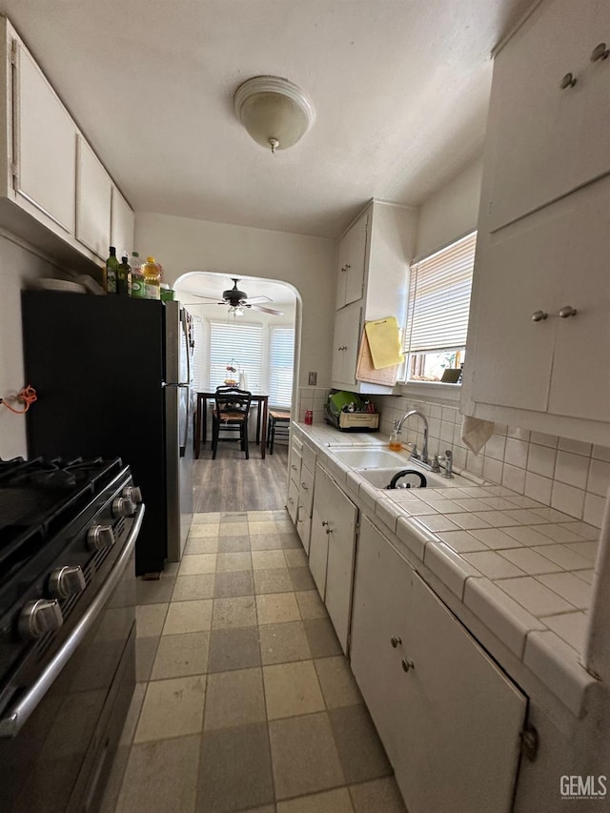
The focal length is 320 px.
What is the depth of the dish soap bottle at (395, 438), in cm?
193.4
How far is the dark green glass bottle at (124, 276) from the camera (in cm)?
177.6
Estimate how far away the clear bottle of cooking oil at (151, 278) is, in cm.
191.6
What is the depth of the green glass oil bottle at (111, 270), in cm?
174.5
